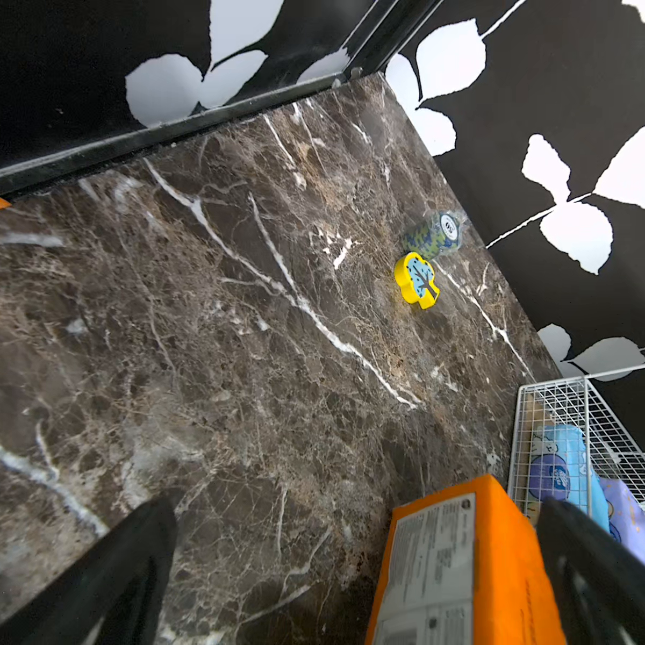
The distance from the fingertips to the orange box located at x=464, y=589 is 5.7 inches.
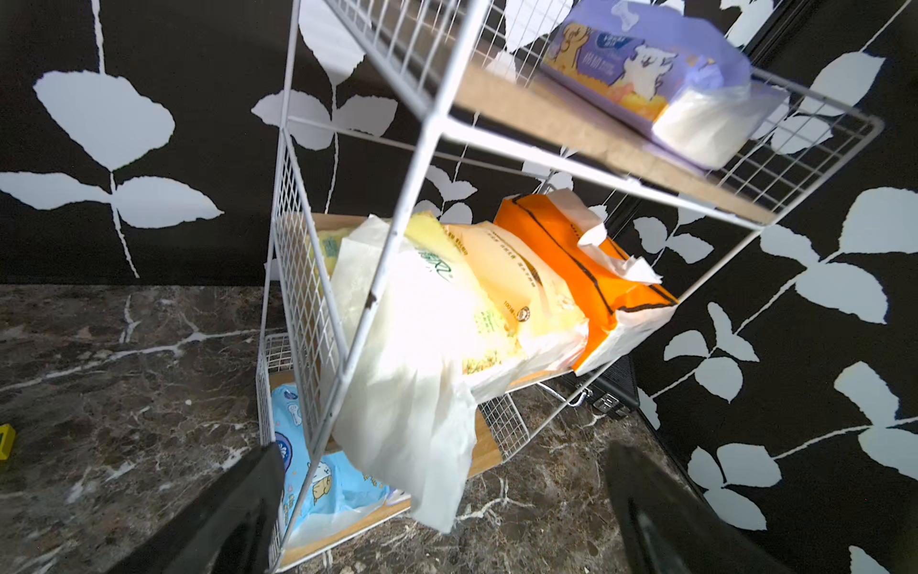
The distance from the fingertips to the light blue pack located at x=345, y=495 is 10.9 inches.
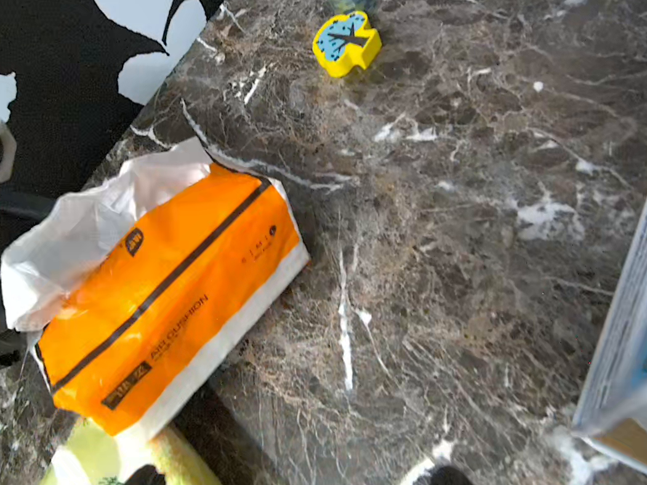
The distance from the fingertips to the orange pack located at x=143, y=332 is 5.3 inches.
